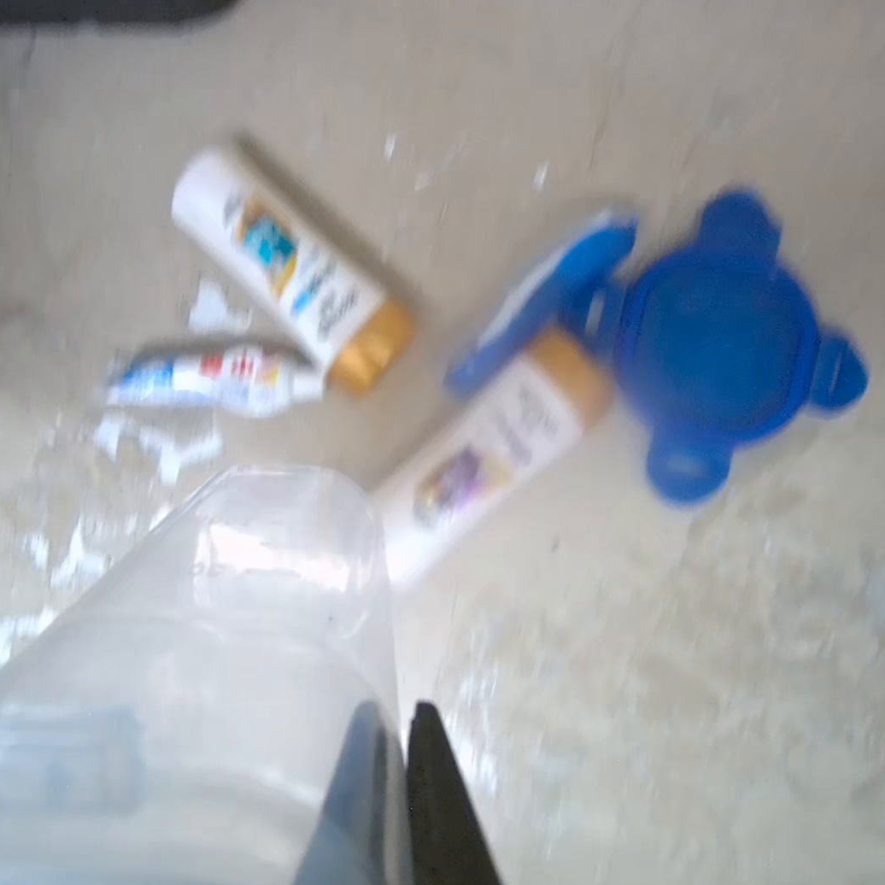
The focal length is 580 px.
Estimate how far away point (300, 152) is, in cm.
27.6
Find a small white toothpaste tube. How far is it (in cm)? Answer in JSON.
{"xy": [249, 379], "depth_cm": 26.2}
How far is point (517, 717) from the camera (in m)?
0.260
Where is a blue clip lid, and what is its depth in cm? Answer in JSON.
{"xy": [721, 351], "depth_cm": 25.3}
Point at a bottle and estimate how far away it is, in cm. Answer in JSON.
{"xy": [260, 237], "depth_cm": 24.8}
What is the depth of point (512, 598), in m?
0.262
